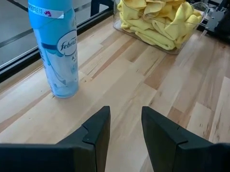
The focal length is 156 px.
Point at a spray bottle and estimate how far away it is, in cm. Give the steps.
Position in the image: (57, 53)
Edges: (39, 49), (76, 46)
Size in the image = √((76 - 39)² + (49 - 46)²) = 37 px
True size ≈ 5.4 cm
Distance = focal length × true size / size in the image = 156 × 5.4 / 37 = 22.8 cm
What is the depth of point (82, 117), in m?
0.296
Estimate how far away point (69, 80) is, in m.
0.283
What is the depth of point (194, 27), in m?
0.406
